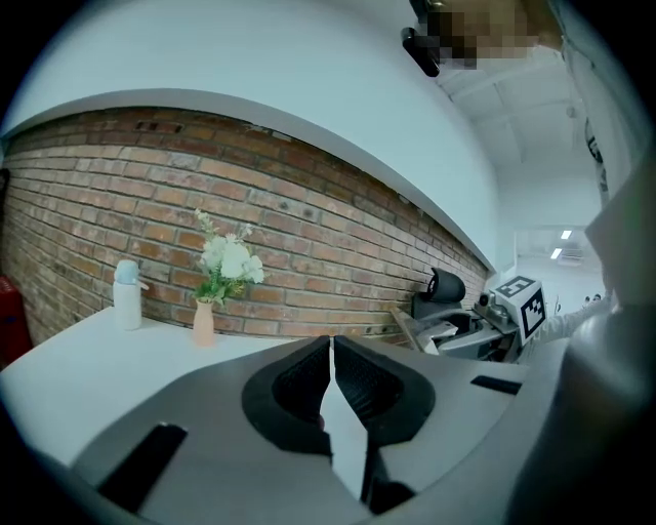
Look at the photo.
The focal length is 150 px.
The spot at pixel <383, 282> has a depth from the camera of 27 inches.
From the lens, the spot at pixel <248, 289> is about 17 inches away.
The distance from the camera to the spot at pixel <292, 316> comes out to 20 inches.
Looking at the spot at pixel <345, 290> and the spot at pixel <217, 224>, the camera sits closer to the spot at pixel <217, 224>.
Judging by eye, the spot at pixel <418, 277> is 31 inches from the camera.
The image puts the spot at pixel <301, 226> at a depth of 20 inches.
